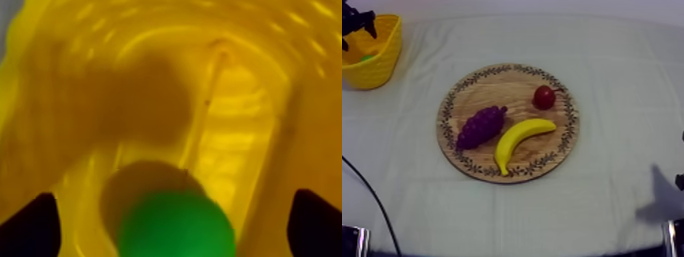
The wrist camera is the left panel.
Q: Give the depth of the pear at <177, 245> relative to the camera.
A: approximately 7.0 inches
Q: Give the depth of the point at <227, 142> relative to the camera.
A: approximately 9.0 inches
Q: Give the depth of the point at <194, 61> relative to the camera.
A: approximately 8.4 inches
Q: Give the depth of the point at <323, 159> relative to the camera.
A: approximately 8.0 inches
